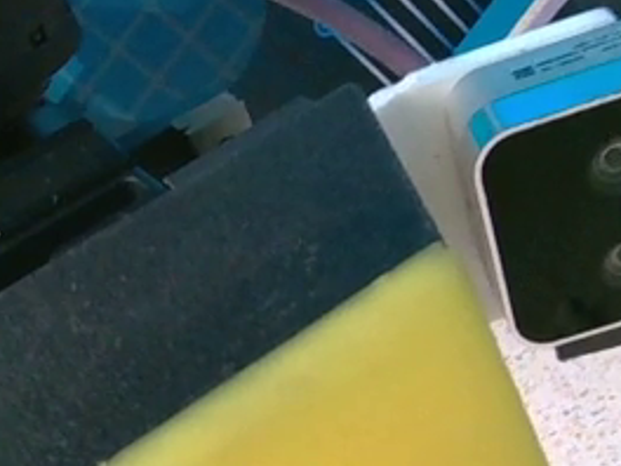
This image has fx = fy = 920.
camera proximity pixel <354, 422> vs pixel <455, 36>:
Pixel <354, 422>
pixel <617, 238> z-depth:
0.14 meters
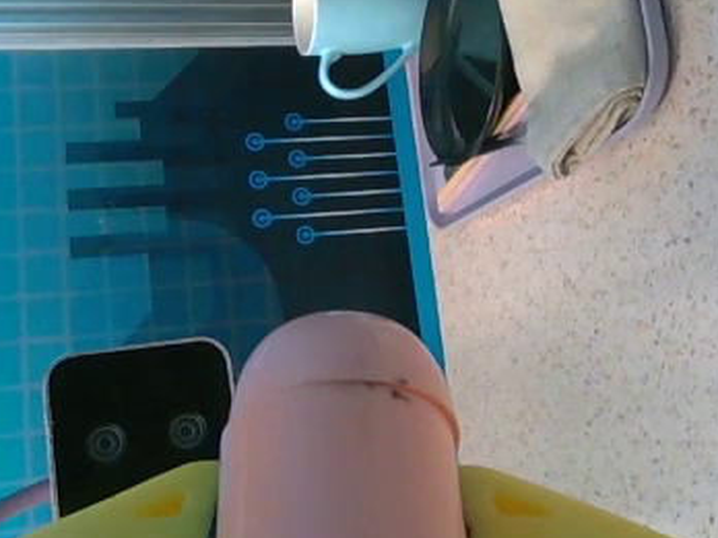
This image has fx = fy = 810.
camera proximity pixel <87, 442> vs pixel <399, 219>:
Pixel <87, 442>
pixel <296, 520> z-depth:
0.06 meters
